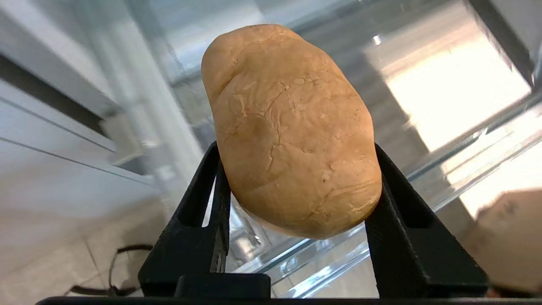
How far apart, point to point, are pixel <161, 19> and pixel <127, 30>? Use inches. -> 2.0 in
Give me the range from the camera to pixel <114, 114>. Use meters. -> 0.369 m
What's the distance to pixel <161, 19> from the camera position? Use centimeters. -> 34.6 cm
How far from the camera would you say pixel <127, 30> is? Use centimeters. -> 31.6 cm
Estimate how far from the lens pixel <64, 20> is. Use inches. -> 10.4 in
